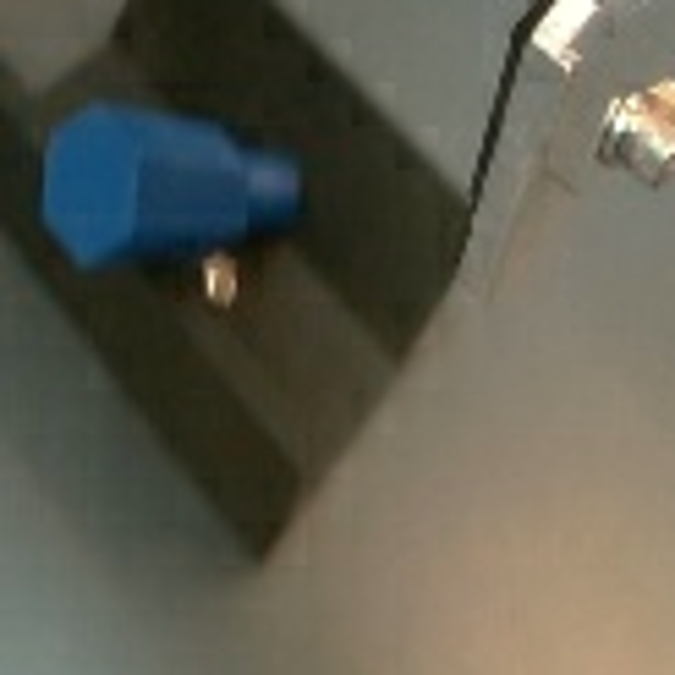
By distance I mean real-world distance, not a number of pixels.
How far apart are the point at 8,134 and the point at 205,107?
0.069 m

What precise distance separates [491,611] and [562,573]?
24mm

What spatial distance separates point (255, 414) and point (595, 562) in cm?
11.4

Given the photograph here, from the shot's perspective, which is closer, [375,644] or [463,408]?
[375,644]

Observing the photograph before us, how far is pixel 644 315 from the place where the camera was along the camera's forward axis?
0.942ft

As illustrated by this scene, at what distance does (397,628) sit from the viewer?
22.6 cm

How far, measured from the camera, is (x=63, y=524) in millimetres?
212

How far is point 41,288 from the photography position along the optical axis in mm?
234

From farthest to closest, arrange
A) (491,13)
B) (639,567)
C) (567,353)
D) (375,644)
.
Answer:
(491,13) → (567,353) → (639,567) → (375,644)

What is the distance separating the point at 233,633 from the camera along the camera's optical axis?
215 millimetres

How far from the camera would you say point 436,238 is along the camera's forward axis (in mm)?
238

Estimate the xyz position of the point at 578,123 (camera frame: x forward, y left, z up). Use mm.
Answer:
(107, -29, 20)

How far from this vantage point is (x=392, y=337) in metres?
0.246

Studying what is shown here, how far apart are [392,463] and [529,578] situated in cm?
4.2

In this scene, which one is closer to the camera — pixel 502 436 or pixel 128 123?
pixel 128 123

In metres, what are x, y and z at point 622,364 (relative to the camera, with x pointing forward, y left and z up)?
(0.277, -0.087, -0.006)

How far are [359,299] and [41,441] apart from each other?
0.092 metres

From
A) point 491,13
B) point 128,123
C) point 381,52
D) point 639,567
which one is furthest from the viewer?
point 491,13

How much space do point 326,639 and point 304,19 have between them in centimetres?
16.0

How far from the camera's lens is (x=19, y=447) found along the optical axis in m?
0.216

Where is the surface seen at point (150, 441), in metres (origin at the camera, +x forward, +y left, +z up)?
(0.227, 0.049, -0.020)

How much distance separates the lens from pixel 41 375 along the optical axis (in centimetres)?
22.5

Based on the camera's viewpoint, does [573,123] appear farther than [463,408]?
No
